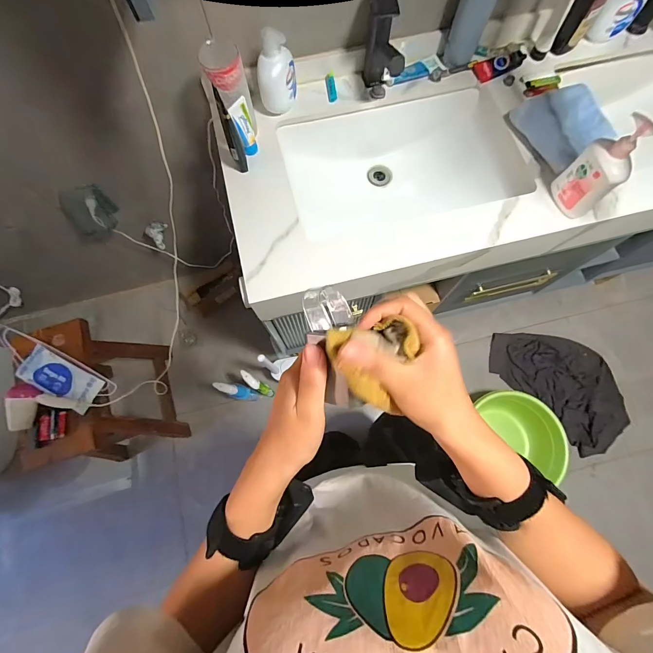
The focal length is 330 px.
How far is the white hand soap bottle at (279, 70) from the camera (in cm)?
73.2
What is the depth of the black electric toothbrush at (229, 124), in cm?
66.3
